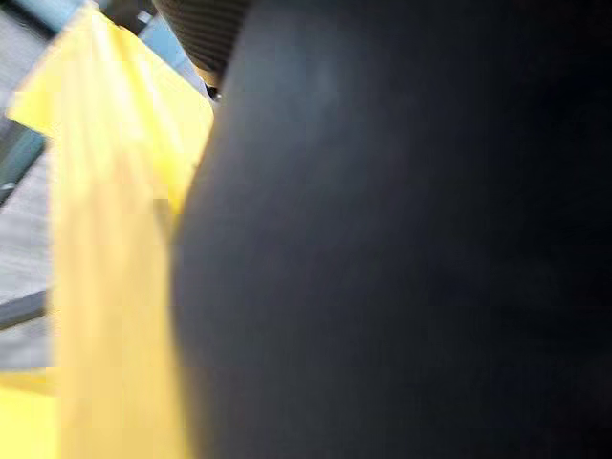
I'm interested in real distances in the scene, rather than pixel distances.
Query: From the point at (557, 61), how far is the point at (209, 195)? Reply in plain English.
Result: Estimated: 63 mm.
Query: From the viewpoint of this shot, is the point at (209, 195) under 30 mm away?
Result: No
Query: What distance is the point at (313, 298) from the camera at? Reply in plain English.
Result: It's roughly 51 mm from the lens.
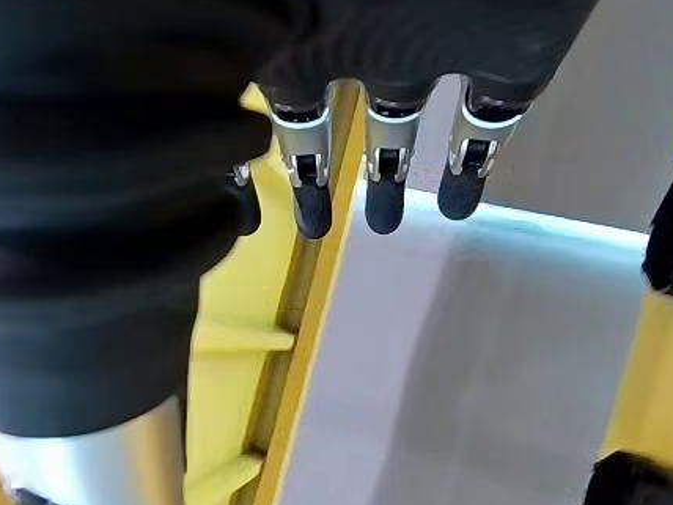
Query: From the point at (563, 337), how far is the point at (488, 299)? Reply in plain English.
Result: Estimated: 125 mm.
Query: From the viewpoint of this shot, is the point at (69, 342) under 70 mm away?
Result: Yes
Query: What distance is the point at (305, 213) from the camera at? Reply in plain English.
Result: It's roughly 186 mm from the lens.
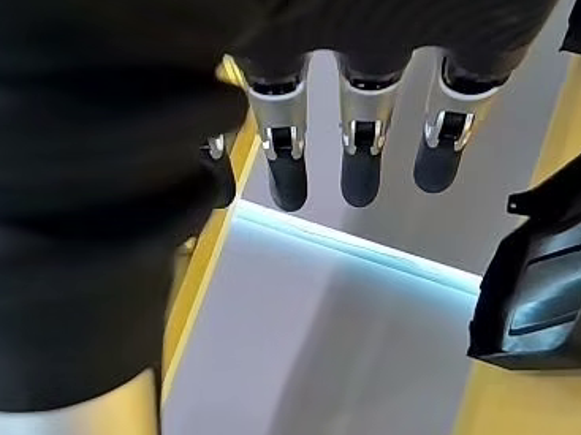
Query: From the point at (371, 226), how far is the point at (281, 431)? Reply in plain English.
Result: Estimated: 366 mm.
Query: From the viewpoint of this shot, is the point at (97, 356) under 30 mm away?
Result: No
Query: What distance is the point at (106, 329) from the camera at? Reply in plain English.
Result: It's roughly 62 mm from the lens.
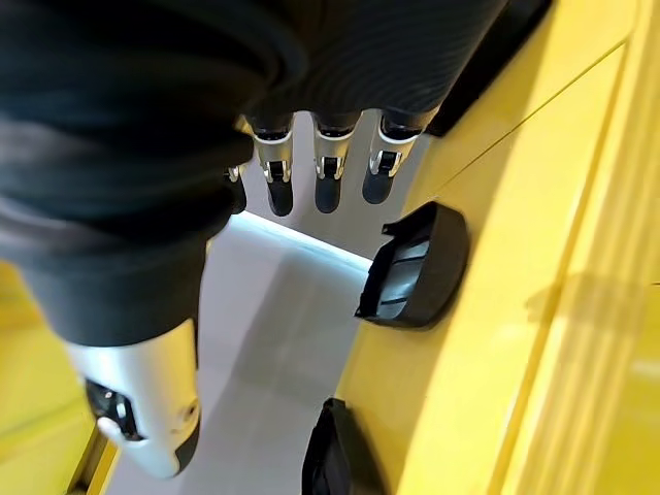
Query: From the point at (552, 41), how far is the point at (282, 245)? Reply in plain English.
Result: Estimated: 663 mm.
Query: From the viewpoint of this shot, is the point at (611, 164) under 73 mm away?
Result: No
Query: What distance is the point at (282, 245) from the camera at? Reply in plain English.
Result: It's roughly 867 mm from the lens.
